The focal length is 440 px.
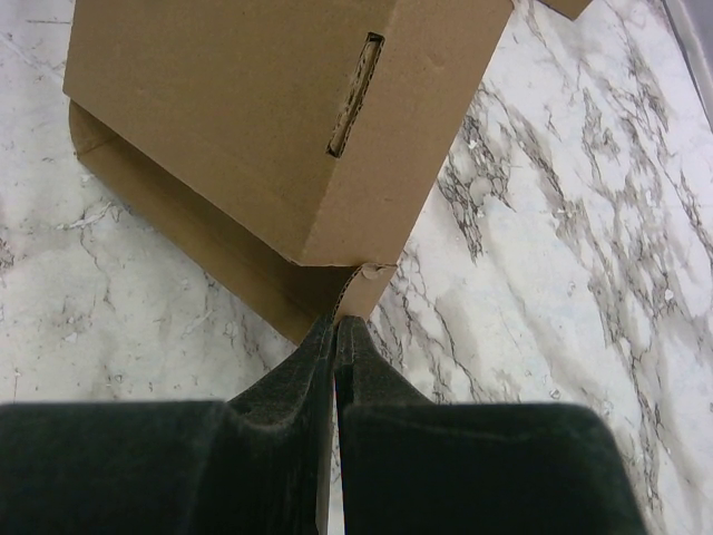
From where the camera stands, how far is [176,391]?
0.214 meters

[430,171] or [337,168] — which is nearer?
[337,168]

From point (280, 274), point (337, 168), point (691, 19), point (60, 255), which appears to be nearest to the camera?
point (337, 168)

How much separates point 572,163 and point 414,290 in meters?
0.190

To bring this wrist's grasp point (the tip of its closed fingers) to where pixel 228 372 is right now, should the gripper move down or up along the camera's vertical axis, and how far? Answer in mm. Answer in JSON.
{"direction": "down", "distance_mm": 35}

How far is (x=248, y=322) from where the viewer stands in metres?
0.235

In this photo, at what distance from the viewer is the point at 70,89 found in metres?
0.201

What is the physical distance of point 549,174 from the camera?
0.344m

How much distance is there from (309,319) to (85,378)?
0.117 m

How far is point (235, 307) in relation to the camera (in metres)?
0.235

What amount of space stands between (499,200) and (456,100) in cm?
19.6

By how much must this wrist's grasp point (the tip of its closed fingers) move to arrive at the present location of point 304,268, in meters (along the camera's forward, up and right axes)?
(0.025, 0.019, -0.015)

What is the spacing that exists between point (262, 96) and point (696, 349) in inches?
15.28

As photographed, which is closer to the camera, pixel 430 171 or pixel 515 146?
pixel 430 171

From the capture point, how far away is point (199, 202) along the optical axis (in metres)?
0.194

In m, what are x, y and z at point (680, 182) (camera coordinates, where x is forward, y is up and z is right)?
(0.401, 0.081, 0.298)

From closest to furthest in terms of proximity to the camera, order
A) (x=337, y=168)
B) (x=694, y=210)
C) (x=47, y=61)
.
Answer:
(x=337, y=168), (x=47, y=61), (x=694, y=210)

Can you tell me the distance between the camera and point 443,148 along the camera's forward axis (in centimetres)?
14.4

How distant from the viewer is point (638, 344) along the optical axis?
12.90 inches

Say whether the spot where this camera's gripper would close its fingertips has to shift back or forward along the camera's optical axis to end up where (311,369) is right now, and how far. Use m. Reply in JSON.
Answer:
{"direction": "back", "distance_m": 0.053}

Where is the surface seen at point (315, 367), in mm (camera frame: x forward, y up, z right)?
(97, -22, -9)

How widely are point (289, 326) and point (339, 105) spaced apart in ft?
0.297

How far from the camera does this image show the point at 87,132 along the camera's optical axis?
0.700 feet

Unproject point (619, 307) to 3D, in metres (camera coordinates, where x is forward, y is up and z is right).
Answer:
(0.331, -0.028, 0.199)

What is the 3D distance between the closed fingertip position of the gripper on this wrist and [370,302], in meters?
0.020

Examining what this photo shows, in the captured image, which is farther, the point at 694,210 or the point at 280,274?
the point at 694,210

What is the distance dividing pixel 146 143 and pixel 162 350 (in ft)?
0.337
